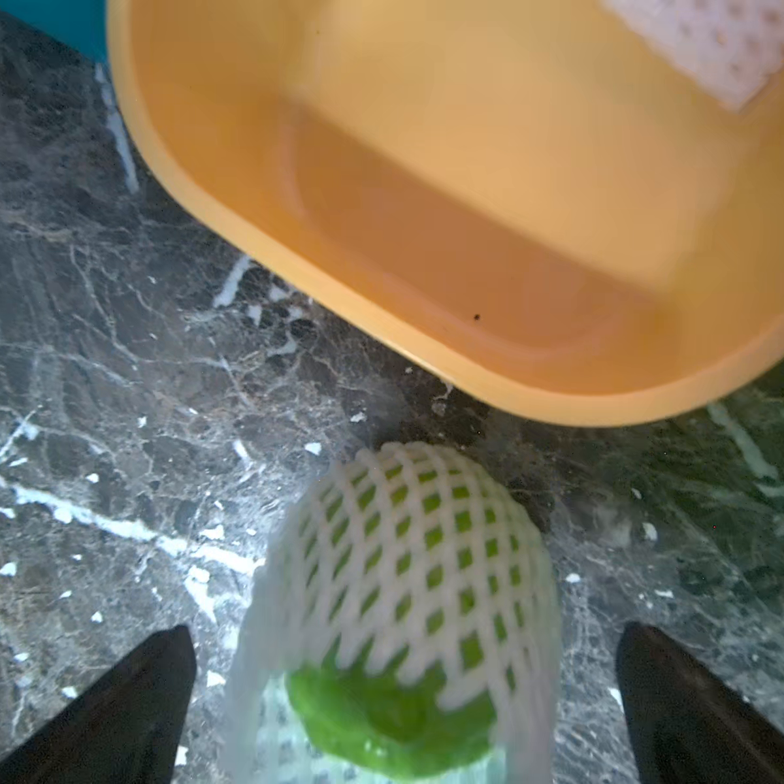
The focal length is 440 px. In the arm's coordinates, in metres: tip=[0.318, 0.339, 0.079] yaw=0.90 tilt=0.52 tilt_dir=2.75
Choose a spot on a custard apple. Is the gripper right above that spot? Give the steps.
Custard apple: pixel (407, 596)
Going straight down, the gripper lands at: (400, 653)
Offset right in the image: about 0.001 m
Offset up in the image: about 0.013 m
Image right, in the arm's axes = (cos(yaw), sin(yaw)) = (cos(0.90), sin(0.90)) = (0.622, 0.783)
Image up, in the arm's axes = (-sin(yaw), cos(yaw)) = (-0.783, 0.622)
Move = offset right * image right + offset up * image up = 0.001 * (0.622, 0.783) + 0.013 * (-0.783, 0.622) = (-0.010, 0.009) m
New position = tip + move = (0.318, 0.339) + (-0.010, 0.009) = (0.308, 0.348) m
Length of the move = sqrt((-0.010)^2 + 0.009^2) = 0.013 m
Lined up (within 0.02 m)? 0.013 < 0.02, so yes
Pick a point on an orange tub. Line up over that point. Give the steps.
Orange tub: pixel (578, 408)
Going straight down, the gripper lands at: (400, 653)
Offset right in the image: about 0.036 m
Offset up in the image: about 0.050 m
Image right, in the arm's axes = (cos(yaw), sin(yaw)) = (cos(0.90), sin(0.90)) = (0.622, 0.783)
Image up, in the arm's axes = (-sin(yaw), cos(yaw)) = (-0.783, 0.622)
Move = offset right * image right + offset up * image up = 0.036 * (0.622, 0.783) + 0.050 * (-0.783, 0.622) = (-0.017, 0.059) m
New position = tip + move = (0.318, 0.339) + (-0.017, 0.059) = (0.301, 0.398) m
Length of the move = sqrt((-0.017)^2 + 0.059^2) = 0.061 m
Lined up to begin with (within 0.02 m)? 0.061 >= 0.02, so no
